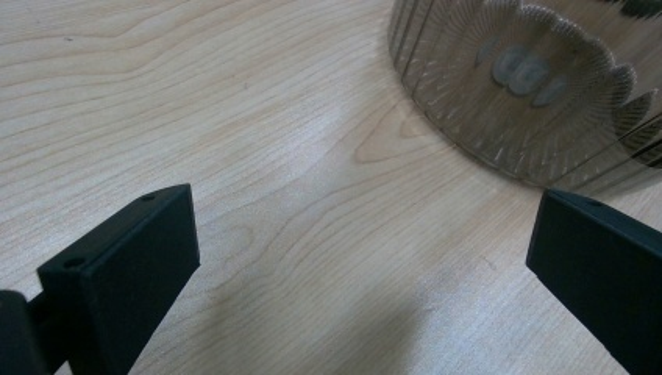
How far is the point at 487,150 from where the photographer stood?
0.152m

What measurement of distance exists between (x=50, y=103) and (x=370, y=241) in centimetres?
13.9

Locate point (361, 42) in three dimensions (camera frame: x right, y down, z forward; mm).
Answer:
(17, -81, 188)

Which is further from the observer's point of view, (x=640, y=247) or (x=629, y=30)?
(x=629, y=30)

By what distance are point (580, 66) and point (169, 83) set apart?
158mm

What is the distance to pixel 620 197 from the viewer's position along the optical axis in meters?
0.161

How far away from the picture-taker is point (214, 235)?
120 millimetres

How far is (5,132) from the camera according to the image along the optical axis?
126 millimetres

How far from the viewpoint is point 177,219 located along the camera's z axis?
8.0 centimetres

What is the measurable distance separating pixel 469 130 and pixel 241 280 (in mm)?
114

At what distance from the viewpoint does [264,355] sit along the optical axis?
0.104 meters

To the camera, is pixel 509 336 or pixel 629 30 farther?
pixel 509 336

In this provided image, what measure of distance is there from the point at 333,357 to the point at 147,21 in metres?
0.176

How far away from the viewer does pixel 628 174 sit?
129 millimetres

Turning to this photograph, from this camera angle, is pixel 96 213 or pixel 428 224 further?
pixel 428 224

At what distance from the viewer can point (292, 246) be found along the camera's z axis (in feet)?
0.402

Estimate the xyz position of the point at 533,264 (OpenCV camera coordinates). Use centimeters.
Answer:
(5.3, 2.0, 8.8)
